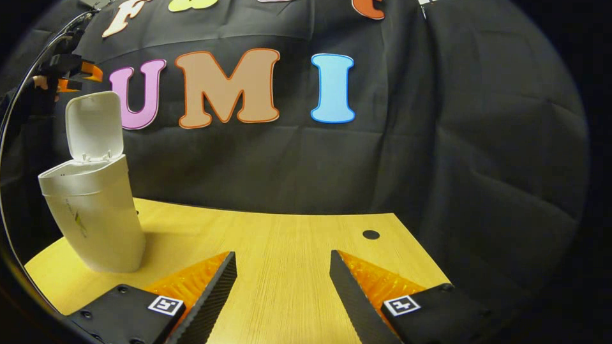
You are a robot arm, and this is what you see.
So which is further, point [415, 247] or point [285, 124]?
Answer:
point [285, 124]
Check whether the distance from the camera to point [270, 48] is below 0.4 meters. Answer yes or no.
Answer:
no
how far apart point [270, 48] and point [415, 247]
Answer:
~0.814 meters
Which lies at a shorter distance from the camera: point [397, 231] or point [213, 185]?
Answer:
point [397, 231]
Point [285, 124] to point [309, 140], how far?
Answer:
~0.100 meters
